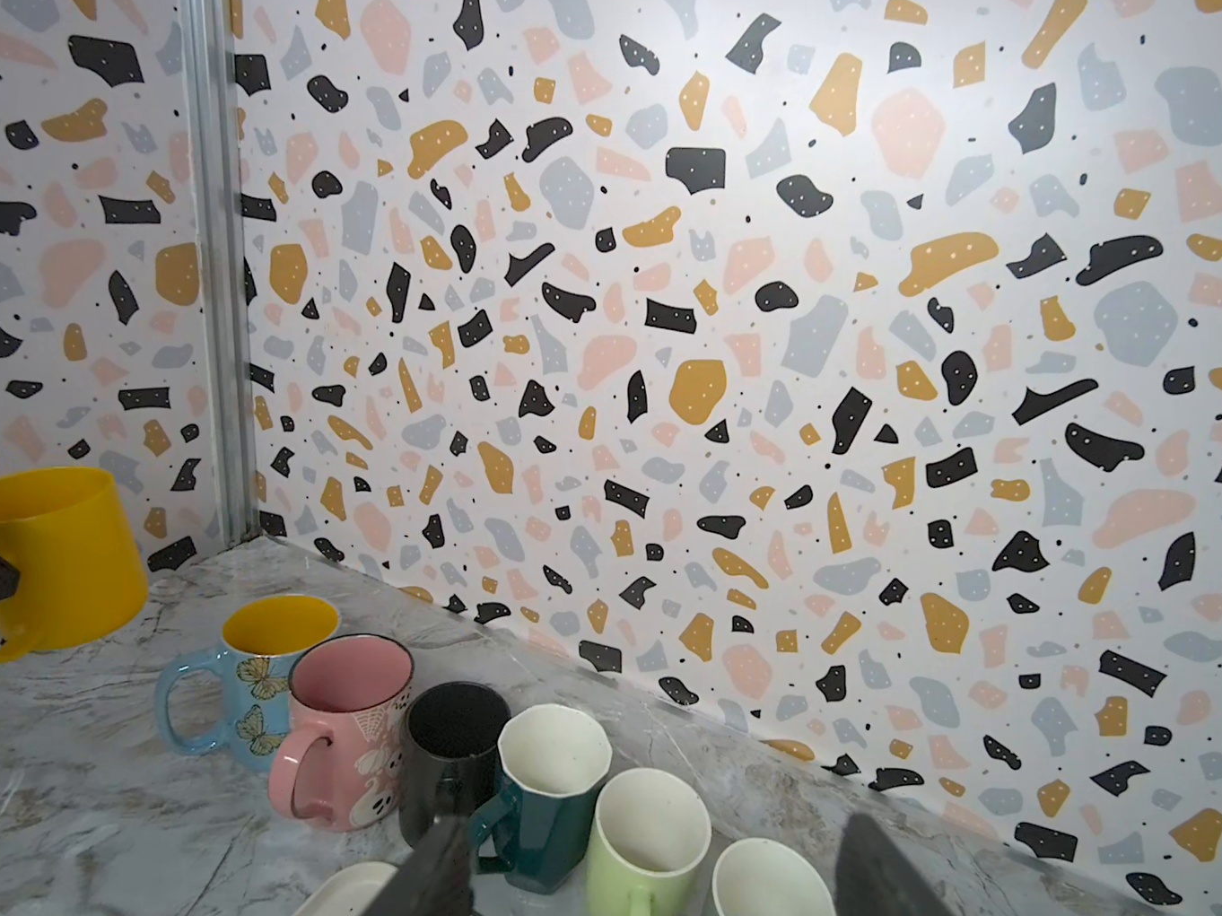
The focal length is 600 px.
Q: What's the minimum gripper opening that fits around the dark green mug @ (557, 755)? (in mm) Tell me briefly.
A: I'd say 69 mm.
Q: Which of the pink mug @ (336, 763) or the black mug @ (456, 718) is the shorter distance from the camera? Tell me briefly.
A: Looks like the pink mug.
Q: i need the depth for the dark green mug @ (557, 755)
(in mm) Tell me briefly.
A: 479 mm.
